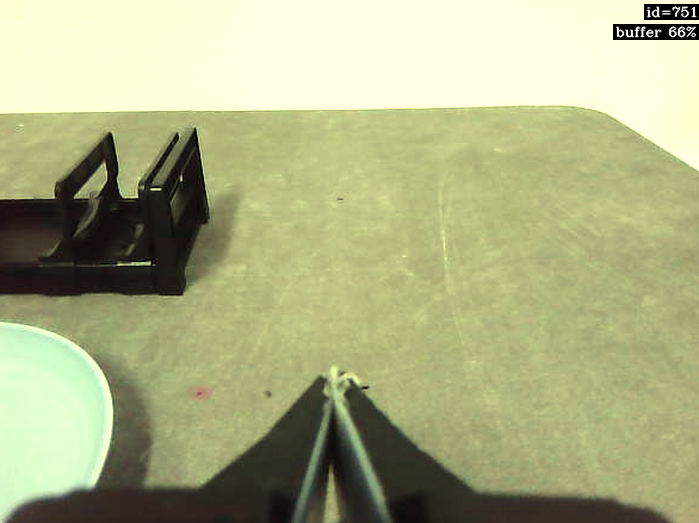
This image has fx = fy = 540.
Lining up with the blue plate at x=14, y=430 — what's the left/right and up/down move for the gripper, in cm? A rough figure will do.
left by 16 centimeters; down by 9 centimeters
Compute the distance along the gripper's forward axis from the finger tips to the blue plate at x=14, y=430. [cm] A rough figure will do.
around 11 centimeters
